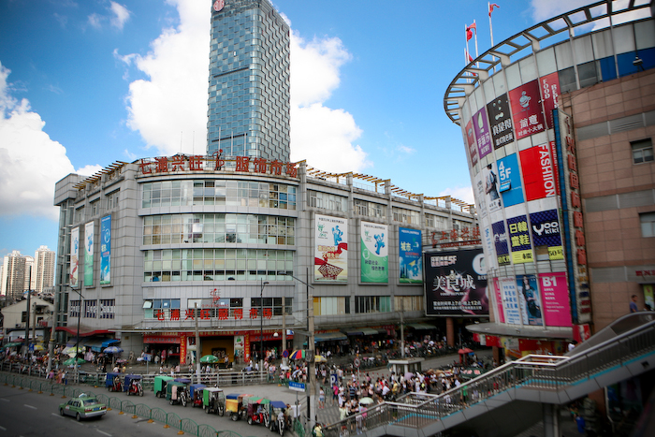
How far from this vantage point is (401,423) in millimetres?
19422

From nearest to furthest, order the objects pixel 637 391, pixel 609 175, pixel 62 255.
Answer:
pixel 637 391 → pixel 609 175 → pixel 62 255

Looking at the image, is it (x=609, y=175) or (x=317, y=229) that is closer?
(x=609, y=175)

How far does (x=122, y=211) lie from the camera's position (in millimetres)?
50500

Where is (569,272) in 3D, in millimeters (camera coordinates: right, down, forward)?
(13600, 3051, 24047)

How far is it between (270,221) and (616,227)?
117 feet

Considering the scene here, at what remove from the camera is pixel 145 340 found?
4797cm

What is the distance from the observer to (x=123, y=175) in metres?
50.8

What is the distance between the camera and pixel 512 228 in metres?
32.8

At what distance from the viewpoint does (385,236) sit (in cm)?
6012

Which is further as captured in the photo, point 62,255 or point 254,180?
point 62,255

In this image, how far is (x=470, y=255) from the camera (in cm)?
5391

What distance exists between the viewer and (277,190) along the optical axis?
5169 centimetres

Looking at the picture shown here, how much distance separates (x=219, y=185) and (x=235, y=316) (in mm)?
14986

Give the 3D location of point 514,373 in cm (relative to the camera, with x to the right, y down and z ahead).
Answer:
(706, 587, 1617)

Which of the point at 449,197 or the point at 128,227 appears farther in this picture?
the point at 449,197

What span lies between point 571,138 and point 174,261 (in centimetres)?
4078

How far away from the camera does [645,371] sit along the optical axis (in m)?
14.0

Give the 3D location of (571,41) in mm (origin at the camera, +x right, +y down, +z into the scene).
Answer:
(16332, -11849, 28656)

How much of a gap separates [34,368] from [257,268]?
2476 centimetres

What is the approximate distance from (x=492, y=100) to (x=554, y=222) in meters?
10.6

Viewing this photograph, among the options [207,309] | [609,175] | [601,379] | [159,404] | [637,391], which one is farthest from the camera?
[207,309]

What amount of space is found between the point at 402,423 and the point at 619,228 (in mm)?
16233
